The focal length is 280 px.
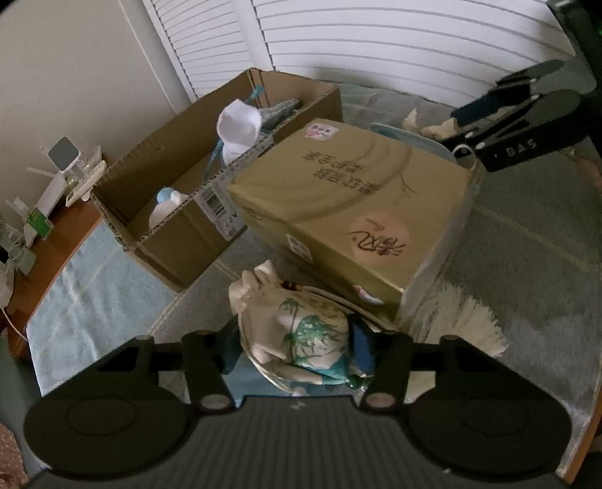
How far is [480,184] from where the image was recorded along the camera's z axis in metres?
0.202

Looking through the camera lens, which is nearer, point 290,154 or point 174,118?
point 290,154

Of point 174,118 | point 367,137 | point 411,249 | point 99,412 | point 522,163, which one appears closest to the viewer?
point 99,412

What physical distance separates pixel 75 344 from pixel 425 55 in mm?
512

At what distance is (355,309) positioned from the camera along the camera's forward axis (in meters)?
0.166

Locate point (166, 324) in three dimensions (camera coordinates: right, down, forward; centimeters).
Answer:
(-10.4, 5.7, 20.2)

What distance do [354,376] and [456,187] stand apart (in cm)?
11.4

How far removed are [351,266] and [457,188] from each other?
0.249 ft

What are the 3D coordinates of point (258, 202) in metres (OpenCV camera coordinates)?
(-0.023, -0.030, 0.163)

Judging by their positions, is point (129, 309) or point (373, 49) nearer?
point (129, 309)

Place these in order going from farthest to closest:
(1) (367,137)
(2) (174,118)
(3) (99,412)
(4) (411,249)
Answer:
(2) (174,118) → (1) (367,137) → (4) (411,249) → (3) (99,412)

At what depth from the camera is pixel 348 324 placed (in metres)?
0.127

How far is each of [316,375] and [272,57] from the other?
498mm

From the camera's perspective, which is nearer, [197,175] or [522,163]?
[522,163]

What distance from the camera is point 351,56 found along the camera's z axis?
1.061 ft

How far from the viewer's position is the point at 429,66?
260 mm

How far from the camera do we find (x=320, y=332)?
0.122 metres

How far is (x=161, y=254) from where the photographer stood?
0.577 feet

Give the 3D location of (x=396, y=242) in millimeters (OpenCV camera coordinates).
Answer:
(46, -5, 125)

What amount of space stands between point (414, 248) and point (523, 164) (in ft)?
0.680

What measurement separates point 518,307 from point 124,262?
34.6 centimetres

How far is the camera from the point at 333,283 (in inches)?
6.57

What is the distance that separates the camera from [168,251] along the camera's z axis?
180 mm
